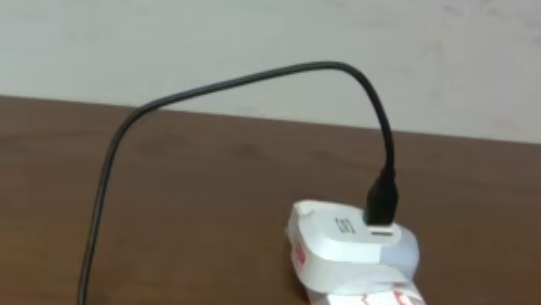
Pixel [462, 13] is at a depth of 634 millimeters.
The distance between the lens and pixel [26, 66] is 576 millimeters.
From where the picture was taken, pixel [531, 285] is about 455 millimeters away.
